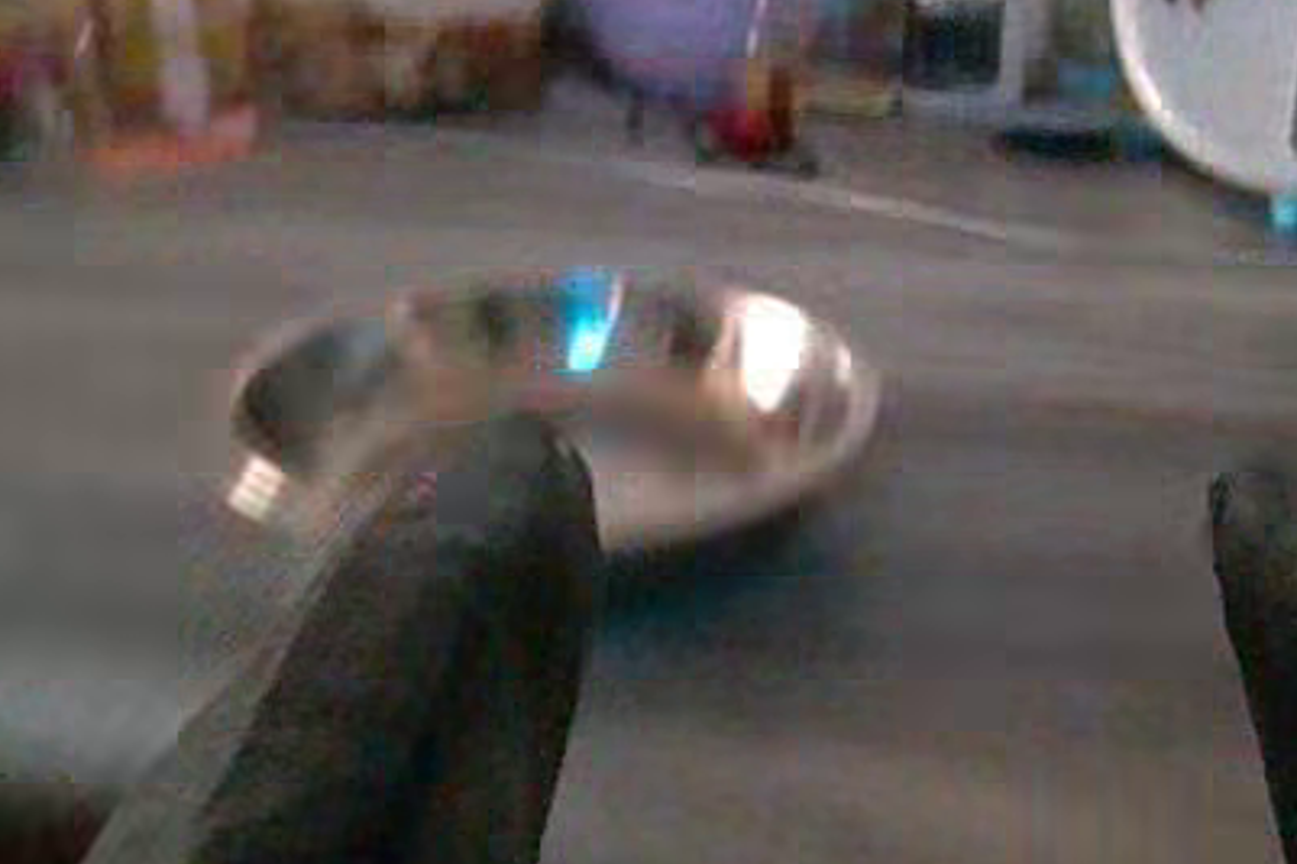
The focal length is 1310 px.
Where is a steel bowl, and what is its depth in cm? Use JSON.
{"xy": [716, 406], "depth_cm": 30.3}
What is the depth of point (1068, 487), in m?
0.30
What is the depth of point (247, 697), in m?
0.07
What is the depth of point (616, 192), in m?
0.51
